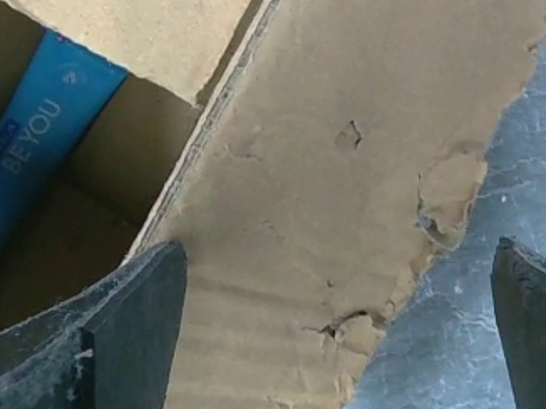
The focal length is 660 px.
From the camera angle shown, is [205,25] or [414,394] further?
[414,394]

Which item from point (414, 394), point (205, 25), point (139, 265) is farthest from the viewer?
point (414, 394)

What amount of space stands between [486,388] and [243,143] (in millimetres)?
207

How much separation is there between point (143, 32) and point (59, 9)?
0.02 meters

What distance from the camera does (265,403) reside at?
17.2 centimetres

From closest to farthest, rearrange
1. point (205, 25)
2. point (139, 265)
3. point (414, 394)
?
1. point (139, 265)
2. point (205, 25)
3. point (414, 394)

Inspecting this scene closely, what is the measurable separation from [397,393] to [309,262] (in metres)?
0.17

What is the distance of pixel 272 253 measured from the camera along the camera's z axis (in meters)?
0.16

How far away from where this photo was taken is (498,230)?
11.79 inches

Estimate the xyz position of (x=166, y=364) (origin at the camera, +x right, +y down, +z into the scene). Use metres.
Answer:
(-0.022, 0.033, 0.141)

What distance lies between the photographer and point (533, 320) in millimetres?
117

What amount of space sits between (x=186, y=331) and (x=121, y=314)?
0.05 metres

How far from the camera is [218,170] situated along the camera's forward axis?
15.2cm

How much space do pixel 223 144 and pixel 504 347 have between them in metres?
0.08

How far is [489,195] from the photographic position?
301mm

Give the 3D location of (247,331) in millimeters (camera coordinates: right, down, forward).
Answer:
(-6, 31, 166)

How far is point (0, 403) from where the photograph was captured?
0.08 metres

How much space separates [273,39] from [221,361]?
0.258 feet

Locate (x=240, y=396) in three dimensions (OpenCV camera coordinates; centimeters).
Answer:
(-0.8, 4.8, 16.9)

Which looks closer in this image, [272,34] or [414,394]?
[272,34]

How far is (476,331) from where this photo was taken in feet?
0.99

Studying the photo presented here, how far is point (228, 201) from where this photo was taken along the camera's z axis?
0.15 metres
